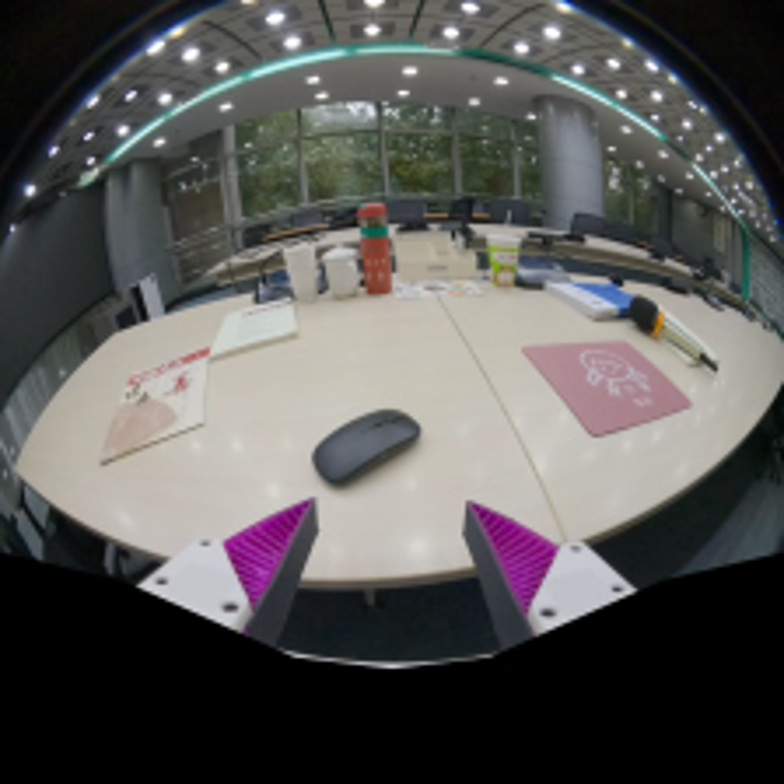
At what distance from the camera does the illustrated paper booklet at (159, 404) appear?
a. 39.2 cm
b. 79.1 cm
a

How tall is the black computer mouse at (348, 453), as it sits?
2.5 cm

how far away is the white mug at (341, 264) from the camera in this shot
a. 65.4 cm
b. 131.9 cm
a

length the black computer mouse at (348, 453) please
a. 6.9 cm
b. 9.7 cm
b

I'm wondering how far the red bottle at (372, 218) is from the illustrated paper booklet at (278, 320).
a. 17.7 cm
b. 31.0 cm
b

